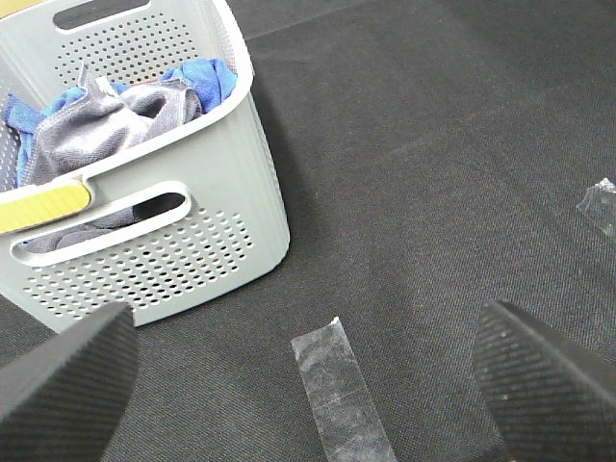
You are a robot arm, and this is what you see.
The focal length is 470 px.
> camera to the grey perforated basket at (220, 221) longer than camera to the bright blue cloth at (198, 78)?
no
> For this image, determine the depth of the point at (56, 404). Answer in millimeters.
84 mm
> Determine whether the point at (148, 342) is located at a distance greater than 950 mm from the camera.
no
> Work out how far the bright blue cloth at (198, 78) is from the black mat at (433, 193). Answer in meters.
0.276 m
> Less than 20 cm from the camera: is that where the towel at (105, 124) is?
no
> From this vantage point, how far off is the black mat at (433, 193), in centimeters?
46.7 cm
